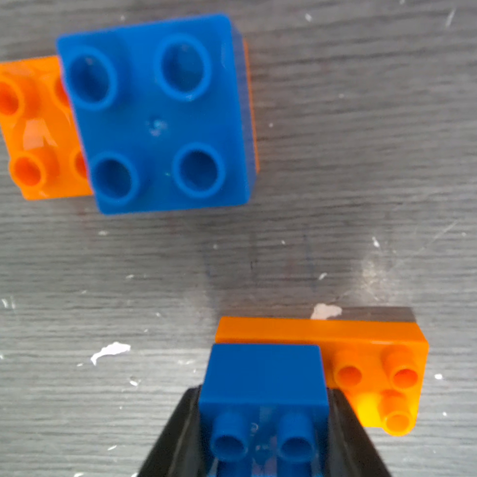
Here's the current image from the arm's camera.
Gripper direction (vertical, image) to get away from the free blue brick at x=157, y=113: down.
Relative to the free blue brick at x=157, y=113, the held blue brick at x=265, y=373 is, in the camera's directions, 0.018 m right, 0.056 m down and 0.028 m forward.
